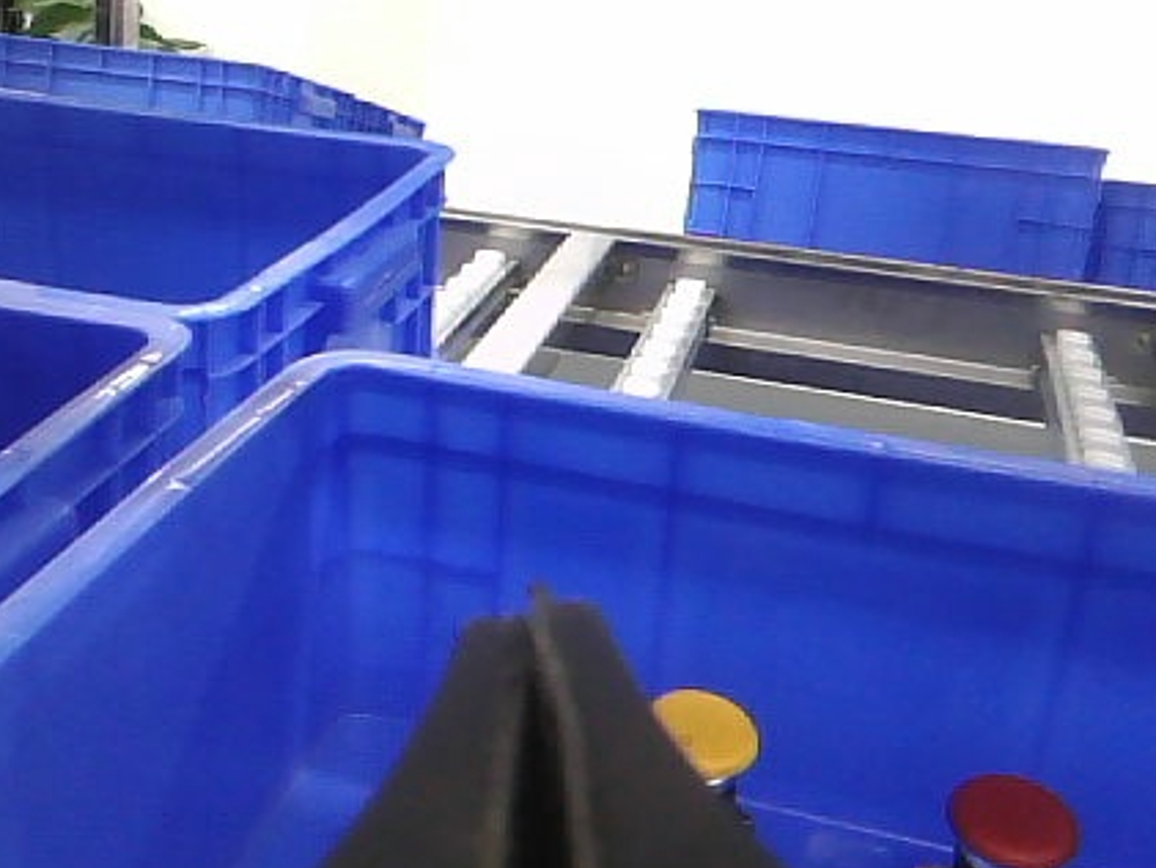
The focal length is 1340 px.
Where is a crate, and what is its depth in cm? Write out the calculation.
Location: (932, 196)
Opposite edges: (692, 170), (1090, 214)
Apparent size = sqrt((1090 - 692)^2 + (214 - 170)^2) = 400 px
True size ≈ 36.2 cm
Depth = focal length * true size / apparent size = 1340 * 36.2 / 400 = 121.3 cm
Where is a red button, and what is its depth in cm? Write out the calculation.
Location: (1017, 825)
Opposite edges: (951, 824), (1077, 824)
Apparent size = 1077 - 951 = 126 px
True size ≈ 3.7 cm
Depth = focal length * true size / apparent size = 1340 * 3.7 / 126 = 39.3 cm
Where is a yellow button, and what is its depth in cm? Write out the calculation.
Location: (707, 723)
Opposite edges: (681, 690), (744, 770)
Apparent size = sqrt((744 - 681)^2 + (770 - 690)^2) = 102 px
True size ≈ 3.3 cm
Depth = focal length * true size / apparent size = 1340 * 3.3 / 102 = 43.4 cm
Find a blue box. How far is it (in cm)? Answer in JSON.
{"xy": [34, 847], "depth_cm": 34.1}
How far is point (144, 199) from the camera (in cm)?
84.3
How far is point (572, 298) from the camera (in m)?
0.987
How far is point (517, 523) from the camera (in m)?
0.491
